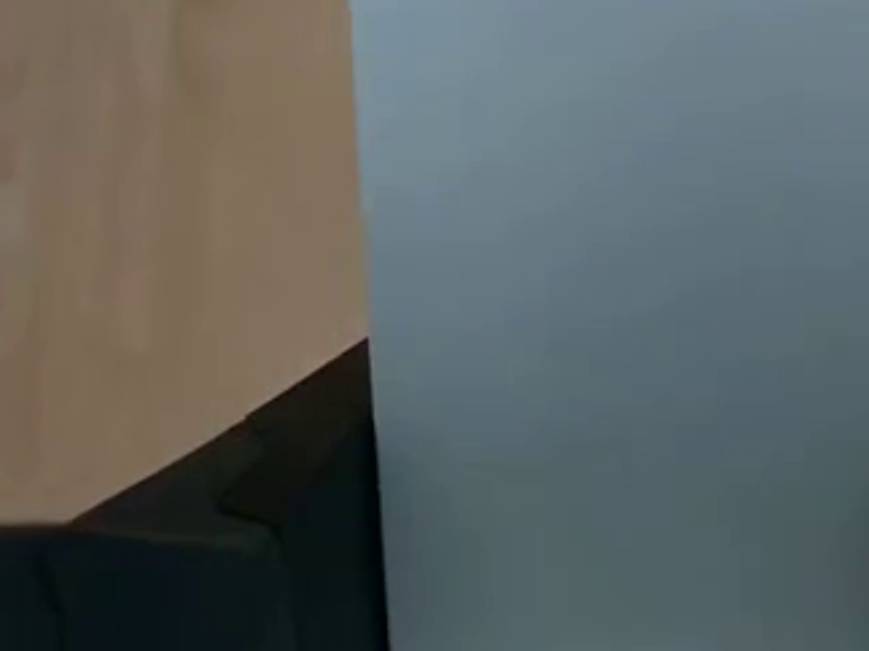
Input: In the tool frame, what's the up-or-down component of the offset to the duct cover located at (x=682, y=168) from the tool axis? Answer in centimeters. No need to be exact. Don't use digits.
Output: Up by three centimetres
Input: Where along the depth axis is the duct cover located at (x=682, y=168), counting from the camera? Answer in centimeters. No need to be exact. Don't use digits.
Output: Seven centimetres
